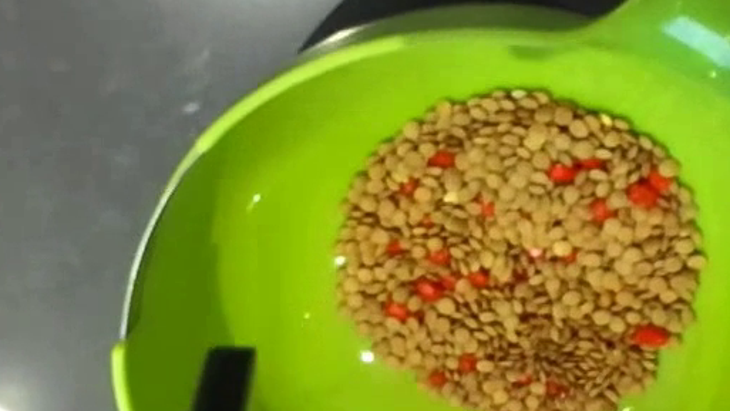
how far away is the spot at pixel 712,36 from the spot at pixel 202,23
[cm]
16.0 cm.
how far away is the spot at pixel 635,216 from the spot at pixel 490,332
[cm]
5.9 cm.
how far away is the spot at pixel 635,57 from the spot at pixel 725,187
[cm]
8.4 cm.
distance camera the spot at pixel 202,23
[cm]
32.0 cm.
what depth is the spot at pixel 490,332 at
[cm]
33.0 cm.
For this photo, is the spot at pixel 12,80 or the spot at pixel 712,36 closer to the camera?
The spot at pixel 712,36.
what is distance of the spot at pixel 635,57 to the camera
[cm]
21.7 cm.
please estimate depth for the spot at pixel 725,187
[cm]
28.5 cm.
